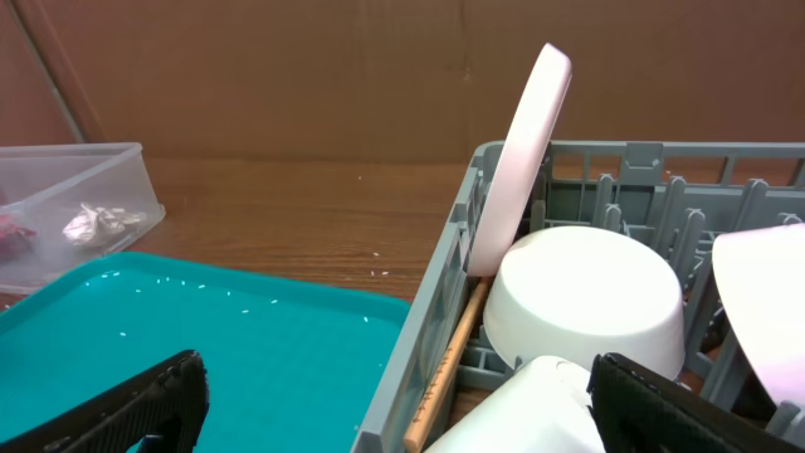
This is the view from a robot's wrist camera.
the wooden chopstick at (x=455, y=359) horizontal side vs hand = right
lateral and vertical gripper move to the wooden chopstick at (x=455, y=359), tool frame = right: 32 mm, down: 95 mm
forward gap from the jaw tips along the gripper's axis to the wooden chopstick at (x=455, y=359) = 108 mm
